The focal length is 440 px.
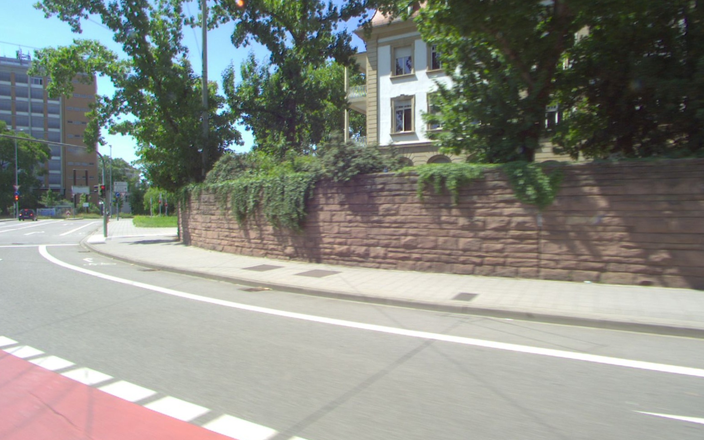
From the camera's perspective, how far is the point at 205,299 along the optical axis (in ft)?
27.5

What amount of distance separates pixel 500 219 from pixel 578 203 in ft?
5.17

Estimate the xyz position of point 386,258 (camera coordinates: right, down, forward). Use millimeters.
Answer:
(892, 962, 11454)

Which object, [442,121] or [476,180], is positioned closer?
[476,180]

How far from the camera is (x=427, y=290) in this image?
8851 millimetres

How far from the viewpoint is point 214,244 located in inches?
668

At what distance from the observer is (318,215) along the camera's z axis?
12.7 metres

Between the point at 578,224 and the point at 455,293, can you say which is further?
the point at 578,224

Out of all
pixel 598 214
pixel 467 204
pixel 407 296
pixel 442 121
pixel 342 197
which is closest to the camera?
pixel 407 296

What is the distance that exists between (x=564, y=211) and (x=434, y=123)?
16.2 ft

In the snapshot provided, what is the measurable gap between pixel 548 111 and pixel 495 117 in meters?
2.52

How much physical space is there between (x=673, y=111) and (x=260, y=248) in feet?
39.6

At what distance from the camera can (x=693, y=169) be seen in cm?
824

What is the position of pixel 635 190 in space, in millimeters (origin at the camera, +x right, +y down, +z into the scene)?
(5553, -552, 8666)

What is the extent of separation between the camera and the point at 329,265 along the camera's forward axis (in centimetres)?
1245

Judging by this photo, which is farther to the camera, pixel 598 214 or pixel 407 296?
pixel 598 214

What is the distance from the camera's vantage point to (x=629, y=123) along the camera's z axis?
11464 millimetres

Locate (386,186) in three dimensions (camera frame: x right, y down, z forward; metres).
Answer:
(0.87, -0.81, 11.36)

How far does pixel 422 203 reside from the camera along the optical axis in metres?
10.9

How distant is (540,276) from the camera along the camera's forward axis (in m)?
9.53

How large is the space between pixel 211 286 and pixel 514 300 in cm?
641

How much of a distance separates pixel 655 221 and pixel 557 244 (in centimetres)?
178

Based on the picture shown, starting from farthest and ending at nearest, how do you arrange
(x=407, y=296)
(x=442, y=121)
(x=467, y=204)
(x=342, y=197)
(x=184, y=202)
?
(x=184, y=202) > (x=442, y=121) > (x=342, y=197) > (x=467, y=204) > (x=407, y=296)
